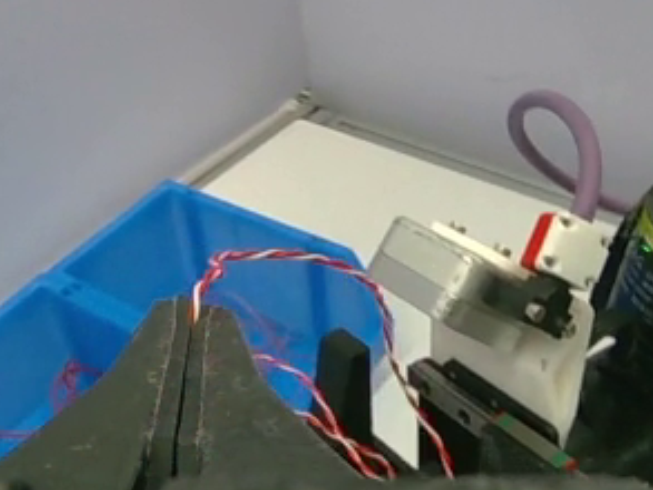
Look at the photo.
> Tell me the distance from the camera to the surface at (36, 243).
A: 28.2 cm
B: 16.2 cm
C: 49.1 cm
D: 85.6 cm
D
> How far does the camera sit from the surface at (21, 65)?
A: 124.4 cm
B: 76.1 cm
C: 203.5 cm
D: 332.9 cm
B
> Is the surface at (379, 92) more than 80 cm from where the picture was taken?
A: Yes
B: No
A
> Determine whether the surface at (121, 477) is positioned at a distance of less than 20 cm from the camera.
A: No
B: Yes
B
